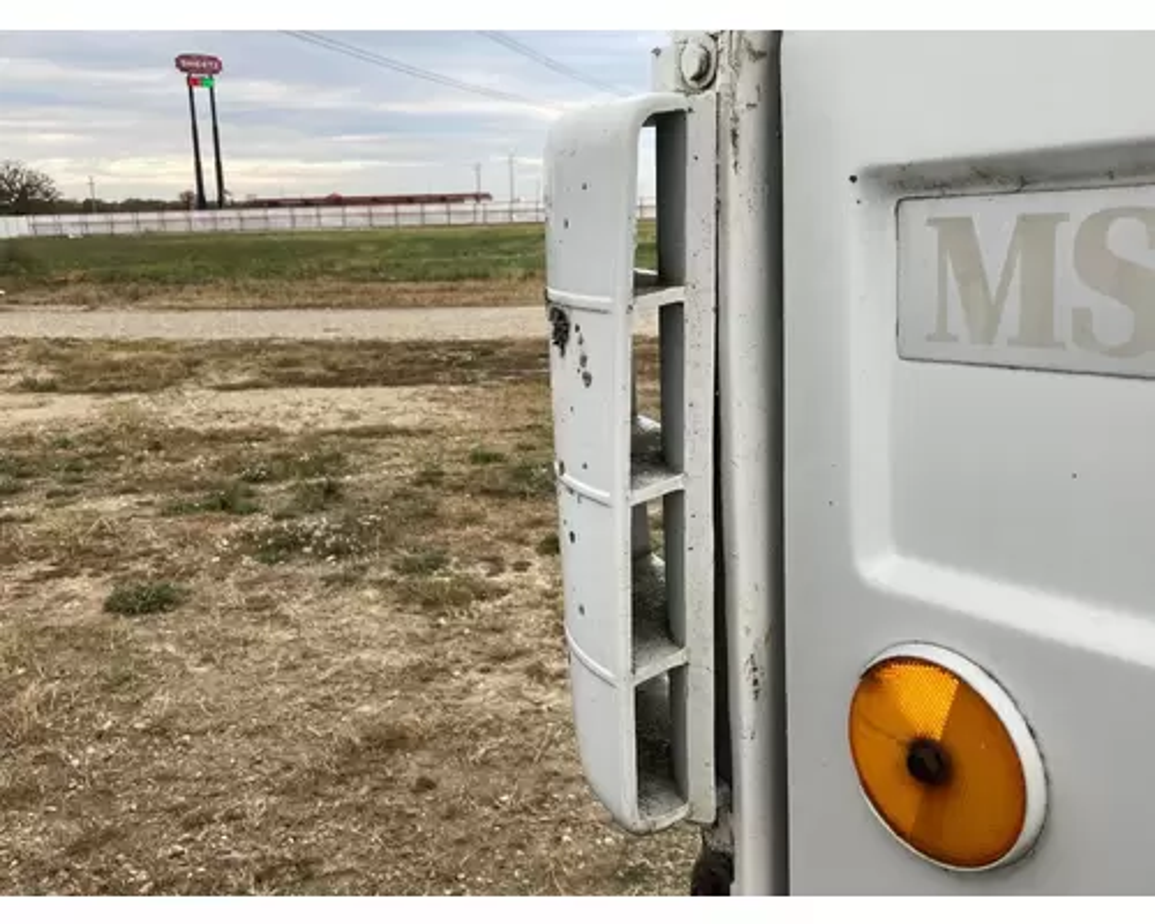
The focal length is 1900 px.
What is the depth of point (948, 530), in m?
0.642
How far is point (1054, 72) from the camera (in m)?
0.637
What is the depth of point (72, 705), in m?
0.741
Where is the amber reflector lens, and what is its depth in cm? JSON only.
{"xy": [936, 763], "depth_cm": 64.3}
